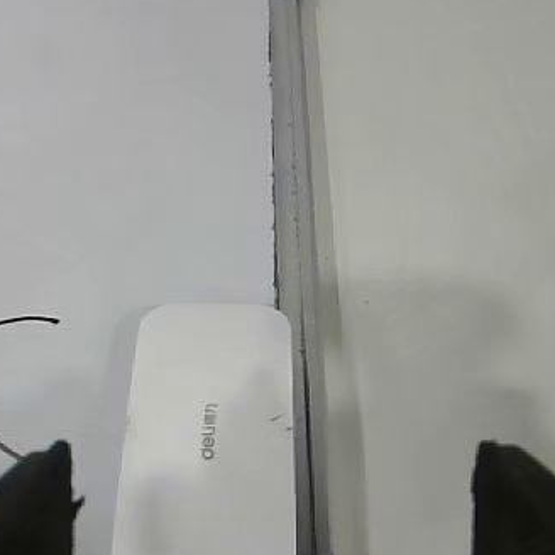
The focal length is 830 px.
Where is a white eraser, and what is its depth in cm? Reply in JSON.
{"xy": [203, 532], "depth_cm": 27.8}
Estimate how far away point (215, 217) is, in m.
0.405
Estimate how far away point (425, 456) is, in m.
0.343
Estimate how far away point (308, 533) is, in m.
0.308
